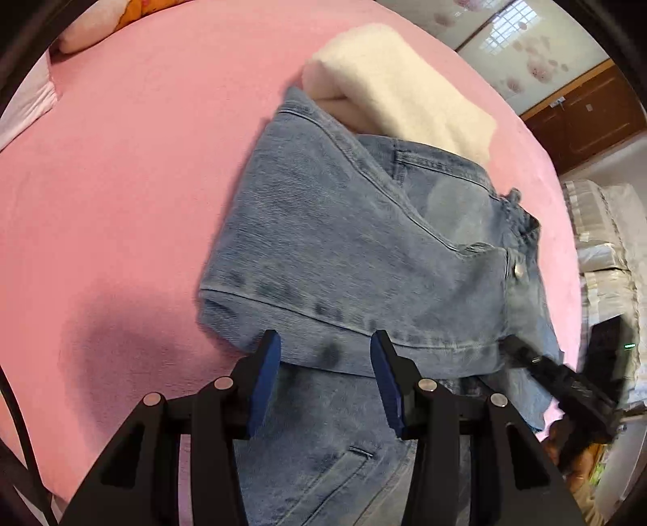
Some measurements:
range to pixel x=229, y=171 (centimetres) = 16.7
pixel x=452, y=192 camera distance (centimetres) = 23.8
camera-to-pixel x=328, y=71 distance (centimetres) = 19.1
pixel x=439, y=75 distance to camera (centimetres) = 26.6
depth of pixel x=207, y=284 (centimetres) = 13.5
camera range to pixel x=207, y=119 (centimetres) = 16.8
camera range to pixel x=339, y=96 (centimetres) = 22.2
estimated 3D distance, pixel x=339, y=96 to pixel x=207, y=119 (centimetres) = 14.3
